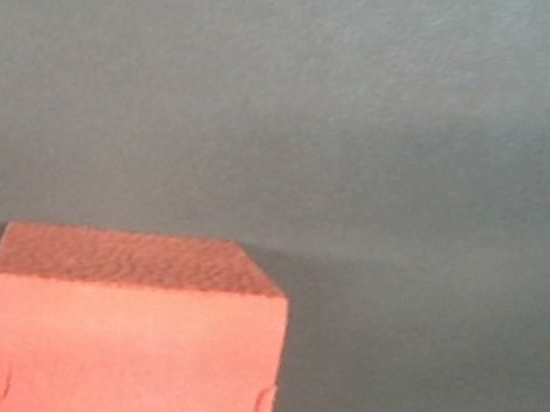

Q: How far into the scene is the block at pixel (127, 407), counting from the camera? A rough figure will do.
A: 138mm or so.
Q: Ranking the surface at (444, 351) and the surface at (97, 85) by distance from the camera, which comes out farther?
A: I'd go with the surface at (444, 351).
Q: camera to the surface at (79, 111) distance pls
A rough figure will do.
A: Its depth is about 187mm.
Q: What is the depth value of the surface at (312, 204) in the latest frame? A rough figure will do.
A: The camera is 205mm from the surface at (312, 204) in the latest frame.
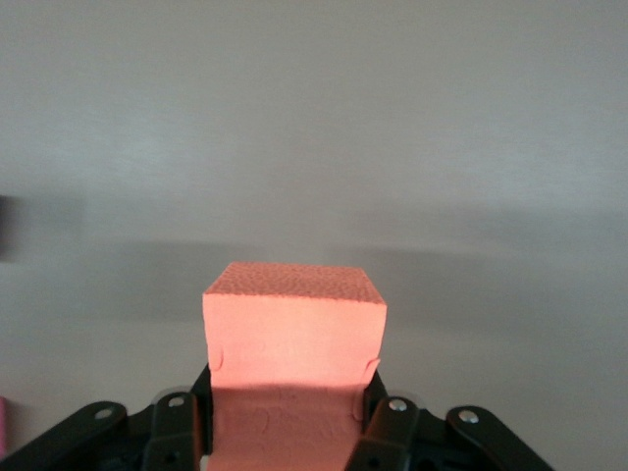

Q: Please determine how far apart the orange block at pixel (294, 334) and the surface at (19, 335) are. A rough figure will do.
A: I get 359mm.
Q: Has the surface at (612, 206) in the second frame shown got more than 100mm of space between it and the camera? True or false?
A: True
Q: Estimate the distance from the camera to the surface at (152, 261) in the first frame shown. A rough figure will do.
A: Approximately 163mm.
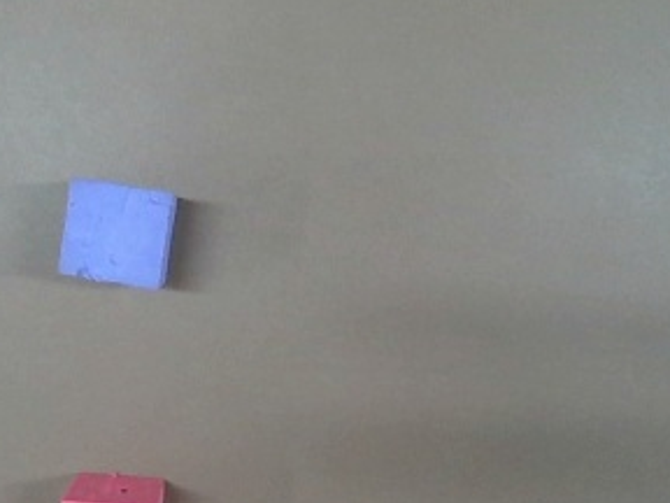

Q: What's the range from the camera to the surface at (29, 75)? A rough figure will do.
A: 581mm or so.
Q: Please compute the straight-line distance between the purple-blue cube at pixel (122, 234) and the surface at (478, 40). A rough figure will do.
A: Roughly 266mm.
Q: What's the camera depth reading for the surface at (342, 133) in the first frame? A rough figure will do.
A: It's 204mm away.
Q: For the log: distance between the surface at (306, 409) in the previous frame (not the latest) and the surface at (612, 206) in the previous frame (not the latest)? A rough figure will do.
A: ~344mm
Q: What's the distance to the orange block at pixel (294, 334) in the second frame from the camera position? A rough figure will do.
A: The camera is 116mm from the orange block at pixel (294, 334) in the second frame.
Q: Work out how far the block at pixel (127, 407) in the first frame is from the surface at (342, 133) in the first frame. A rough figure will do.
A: About 97mm.
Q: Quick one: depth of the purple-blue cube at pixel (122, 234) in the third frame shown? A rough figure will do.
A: Somewhere near 535mm.
